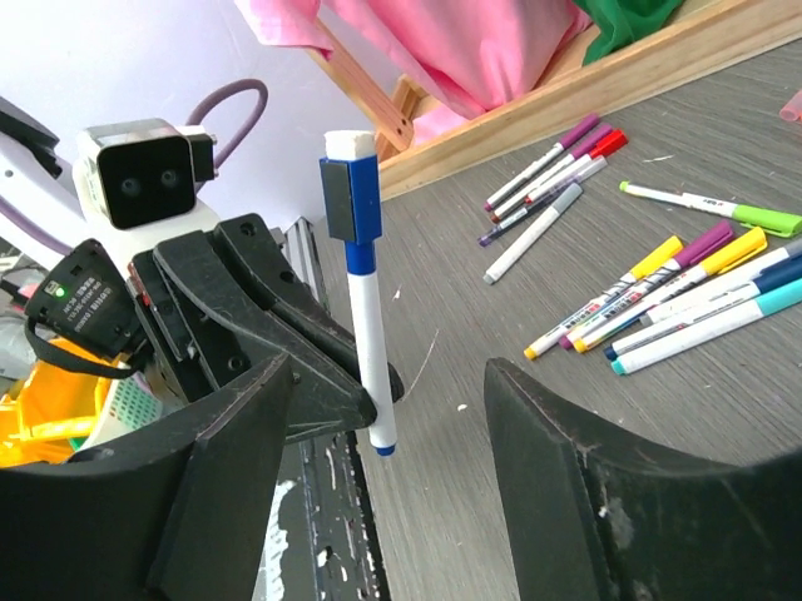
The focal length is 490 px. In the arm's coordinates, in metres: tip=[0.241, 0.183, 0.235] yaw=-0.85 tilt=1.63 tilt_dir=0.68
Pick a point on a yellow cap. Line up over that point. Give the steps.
Yellow cap: at (672, 244)
Going straight down, the gripper lands at: (636, 554)
Error right in the picture ≈ 0.095 m
Error up in the picture ≈ 0.188 m
Picture right, in the arm's axes = (cos(yaw), sin(yaw)) = (cos(-0.85), sin(-0.85)) = (0.660, -0.751)
Picture up, in the arm's axes = (-sin(yaw), cos(yaw)) = (0.751, 0.660)
Move = error right · picture right + error up · picture up = 0.095 · (0.660, -0.751) + 0.188 · (0.751, 0.660) = (0.204, 0.053) m
Goal = tip + move = (0.241, 0.183) + (0.204, 0.053) = (0.445, 0.236) m
Length of the move = √(0.204² + 0.053²) = 0.211 m
Already lined up (within 0.02 m)? 0.211 ≥ 0.02, so no
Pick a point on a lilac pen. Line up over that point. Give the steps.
Lilac pen: at (592, 119)
Going straight down, the gripper lands at: (636, 554)
Error right in the picture ≈ 0.092 m (measured in the arm's xy plane; from this camera angle, the point appears left of the landing spot)
Error up in the picture ≈ 0.381 m
Picture right, in the arm's axes = (cos(yaw), sin(yaw)) = (cos(-0.85), sin(-0.85)) = (0.660, -0.751)
Picture up, in the arm's axes = (-sin(yaw), cos(yaw)) = (0.751, 0.660)
Move = error right · picture right + error up · picture up = 0.092 · (0.660, -0.751) + 0.381 · (0.751, 0.660) = (0.347, 0.182) m
Goal = tip + move = (0.241, 0.183) + (0.347, 0.182) = (0.588, 0.365) m
Length of the move = √(0.347² + 0.182²) = 0.392 m
Already lined up (within 0.02 m)? 0.392 ≥ 0.02, so no
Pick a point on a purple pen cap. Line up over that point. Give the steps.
Purple pen cap: at (719, 234)
Going straight down, the gripper lands at: (636, 554)
Error right in the picture ≈ 0.122 m
Error up in the picture ≈ 0.177 m
Picture right, in the arm's axes = (cos(yaw), sin(yaw)) = (cos(-0.85), sin(-0.85)) = (0.660, -0.751)
Picture up, in the arm's axes = (-sin(yaw), cos(yaw)) = (0.751, 0.660)
Move = error right · picture right + error up · picture up = 0.122 · (0.660, -0.751) + 0.177 · (0.751, 0.660) = (0.213, 0.025) m
Goal = tip + move = (0.241, 0.183) + (0.213, 0.025) = (0.454, 0.208) m
Length of the move = √(0.213² + 0.025²) = 0.214 m
Already lined up (within 0.02 m)? 0.214 ≥ 0.02, so no
